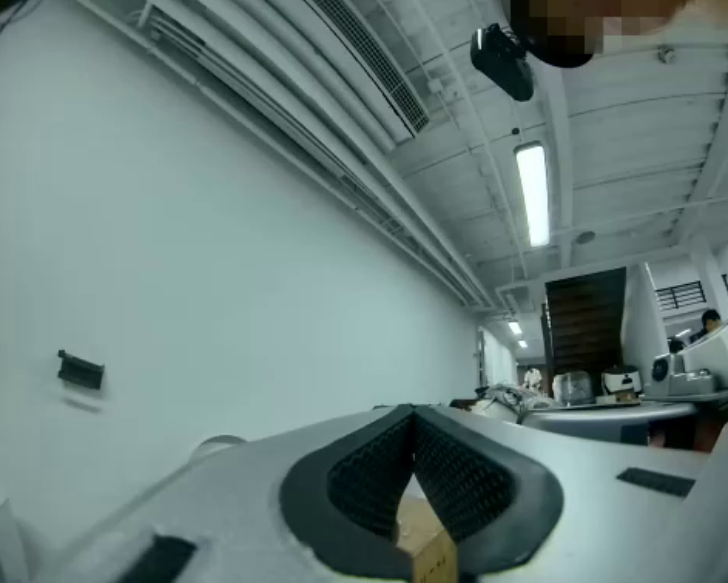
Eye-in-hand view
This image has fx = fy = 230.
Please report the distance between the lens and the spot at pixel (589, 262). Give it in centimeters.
228.3 centimeters
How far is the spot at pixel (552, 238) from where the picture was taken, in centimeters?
218.8 centimeters
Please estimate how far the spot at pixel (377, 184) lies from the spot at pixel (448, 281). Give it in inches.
68.6 inches
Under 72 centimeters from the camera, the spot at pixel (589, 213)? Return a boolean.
False
